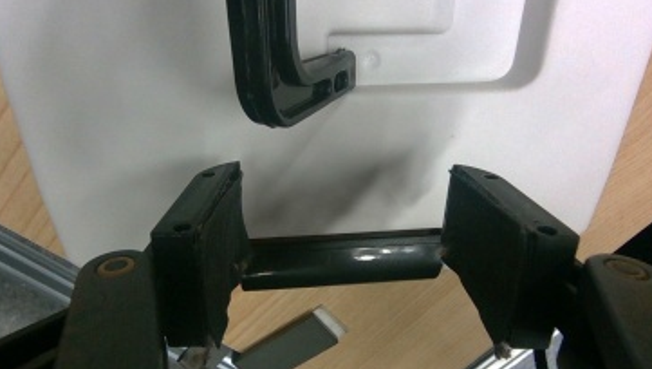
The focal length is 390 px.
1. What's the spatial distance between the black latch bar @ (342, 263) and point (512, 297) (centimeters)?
roughly 6.0 centimeters
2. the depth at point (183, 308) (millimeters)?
roughly 70 millimeters
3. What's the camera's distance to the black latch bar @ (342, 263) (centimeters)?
roughly 12.7 centimeters
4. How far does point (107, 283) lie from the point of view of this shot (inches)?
roughly 2.4 inches
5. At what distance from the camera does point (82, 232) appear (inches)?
roughly 4.5 inches
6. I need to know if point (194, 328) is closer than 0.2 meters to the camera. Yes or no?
yes
